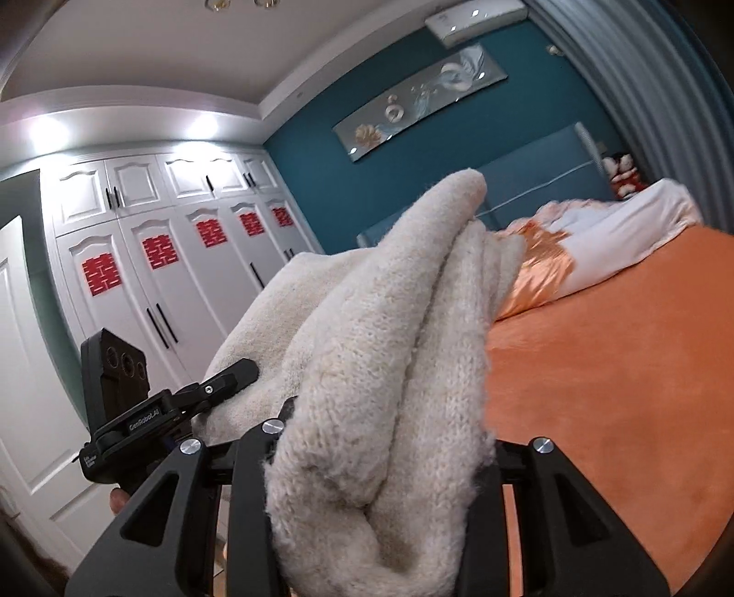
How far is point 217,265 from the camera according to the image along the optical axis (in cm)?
153.0

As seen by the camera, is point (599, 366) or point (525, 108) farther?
point (525, 108)

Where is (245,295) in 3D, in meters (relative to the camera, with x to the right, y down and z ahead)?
(-0.741, -0.024, 1.625)

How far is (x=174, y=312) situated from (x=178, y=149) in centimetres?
123.7

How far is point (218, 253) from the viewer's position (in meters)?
1.563

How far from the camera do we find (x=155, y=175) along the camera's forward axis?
1.283 m

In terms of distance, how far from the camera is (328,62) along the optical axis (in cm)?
165.6

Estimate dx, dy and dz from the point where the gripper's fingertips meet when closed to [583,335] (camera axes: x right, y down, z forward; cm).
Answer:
(58.1, 6.0, 46.3)

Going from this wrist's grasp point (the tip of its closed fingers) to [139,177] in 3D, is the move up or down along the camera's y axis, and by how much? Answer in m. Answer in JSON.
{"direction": "up", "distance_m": 0.770}

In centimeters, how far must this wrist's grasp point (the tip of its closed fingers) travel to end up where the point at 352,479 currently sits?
6.8

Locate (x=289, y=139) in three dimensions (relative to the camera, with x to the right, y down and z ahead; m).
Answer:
(-0.722, -1.490, 2.275)

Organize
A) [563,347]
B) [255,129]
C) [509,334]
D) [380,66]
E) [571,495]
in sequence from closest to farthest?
[571,495], [563,347], [509,334], [380,66], [255,129]

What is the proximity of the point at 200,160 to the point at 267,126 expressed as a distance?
31.47 inches

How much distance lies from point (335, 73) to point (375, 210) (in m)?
1.319

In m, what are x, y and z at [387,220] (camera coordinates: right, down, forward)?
(0.157, -0.594, 2.065)

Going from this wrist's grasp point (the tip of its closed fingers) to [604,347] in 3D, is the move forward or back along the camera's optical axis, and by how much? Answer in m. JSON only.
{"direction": "forward", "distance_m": 0.366}

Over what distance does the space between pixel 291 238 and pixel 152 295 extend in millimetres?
1298

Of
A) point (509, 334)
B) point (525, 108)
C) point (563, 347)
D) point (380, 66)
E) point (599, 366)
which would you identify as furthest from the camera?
point (380, 66)

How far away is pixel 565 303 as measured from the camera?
79.4 centimetres

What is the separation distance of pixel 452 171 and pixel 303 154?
52.08 inches

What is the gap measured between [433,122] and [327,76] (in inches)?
39.74

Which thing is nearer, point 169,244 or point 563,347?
point 563,347

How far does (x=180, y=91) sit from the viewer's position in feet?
4.066

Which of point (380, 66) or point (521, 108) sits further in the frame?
point (380, 66)

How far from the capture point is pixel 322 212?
2.349m

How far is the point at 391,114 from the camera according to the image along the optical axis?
73.61 inches

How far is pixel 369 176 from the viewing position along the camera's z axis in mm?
2084
